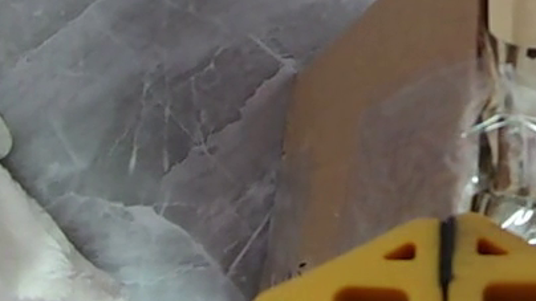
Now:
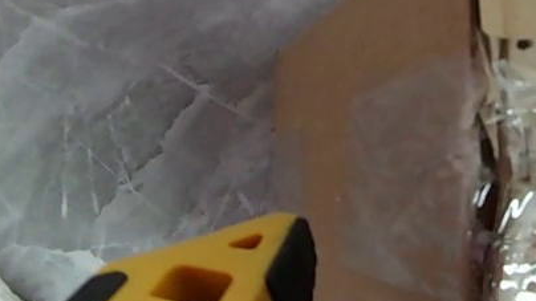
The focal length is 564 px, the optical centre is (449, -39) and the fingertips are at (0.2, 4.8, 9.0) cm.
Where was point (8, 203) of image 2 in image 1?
[73, 152]
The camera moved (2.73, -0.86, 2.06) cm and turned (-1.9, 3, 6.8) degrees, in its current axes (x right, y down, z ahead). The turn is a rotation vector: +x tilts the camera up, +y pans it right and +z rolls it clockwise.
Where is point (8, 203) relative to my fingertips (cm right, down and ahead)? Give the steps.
Same point in image 1: (73, 152)
Lens distortion: too large to triangulate
Estimated depth ~ 15.6 cm
Right of the camera ~ -18.5 cm
Down from the camera ~ 10.1 cm
From the fingertips = (right, down, depth) - fingertips = (-18.5, 10.1, 15.6) - (0.2, 4.8, 9.0) = (-18.7, 5.3, 6.6) cm
Between the fingers? no
